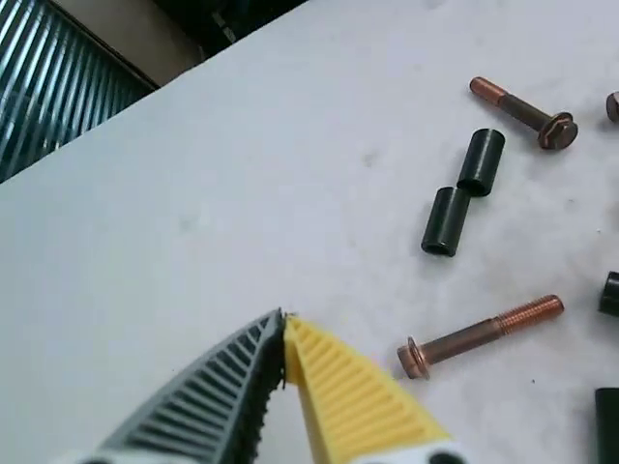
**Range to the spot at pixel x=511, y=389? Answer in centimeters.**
Approx. 18.3cm.

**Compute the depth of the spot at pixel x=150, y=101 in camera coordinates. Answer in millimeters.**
Approx. 455mm.

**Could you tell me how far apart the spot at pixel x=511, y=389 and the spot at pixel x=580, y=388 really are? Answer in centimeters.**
Approx. 2.6cm.

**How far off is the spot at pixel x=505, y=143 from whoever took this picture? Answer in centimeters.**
Approx. 23.7cm.

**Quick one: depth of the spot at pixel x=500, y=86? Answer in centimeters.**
Approx. 25.7cm.

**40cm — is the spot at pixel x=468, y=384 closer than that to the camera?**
Yes.

